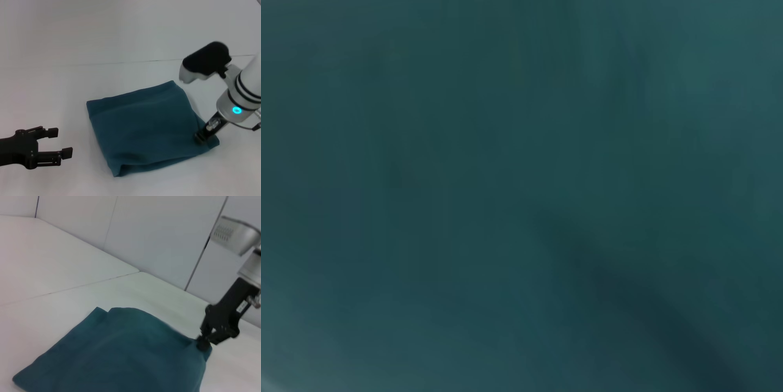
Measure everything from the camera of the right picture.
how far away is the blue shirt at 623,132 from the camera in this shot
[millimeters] 234 millimetres
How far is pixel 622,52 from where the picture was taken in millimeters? 238 millimetres
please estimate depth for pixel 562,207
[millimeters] 232 millimetres
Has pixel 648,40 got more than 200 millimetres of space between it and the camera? yep
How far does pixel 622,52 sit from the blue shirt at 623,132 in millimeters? 21 millimetres
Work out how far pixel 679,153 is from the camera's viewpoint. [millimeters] 231 millimetres
